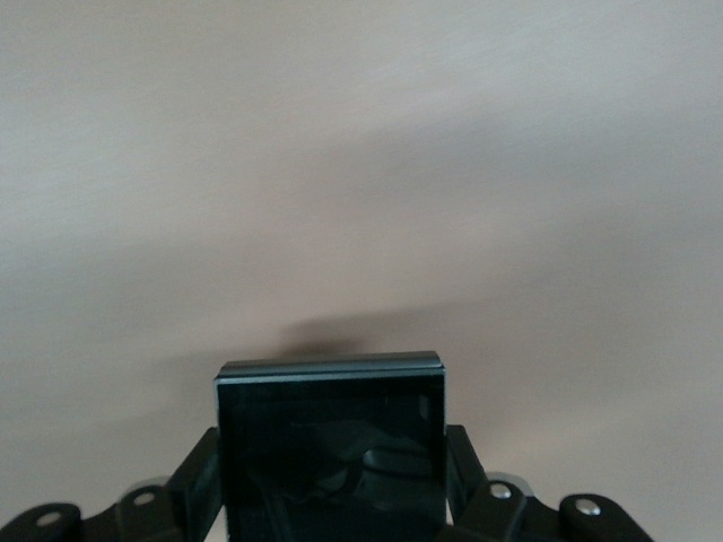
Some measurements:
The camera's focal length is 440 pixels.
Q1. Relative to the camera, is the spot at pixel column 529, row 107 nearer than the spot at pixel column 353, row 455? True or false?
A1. False

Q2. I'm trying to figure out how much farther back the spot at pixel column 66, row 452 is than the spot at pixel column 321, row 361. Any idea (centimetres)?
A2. 3.8 cm

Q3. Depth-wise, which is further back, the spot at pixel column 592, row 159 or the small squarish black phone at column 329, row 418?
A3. The spot at pixel column 592, row 159

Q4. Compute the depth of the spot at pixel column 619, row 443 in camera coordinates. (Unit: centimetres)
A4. 22.9 cm

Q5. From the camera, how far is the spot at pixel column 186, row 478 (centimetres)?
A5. 12.1 cm

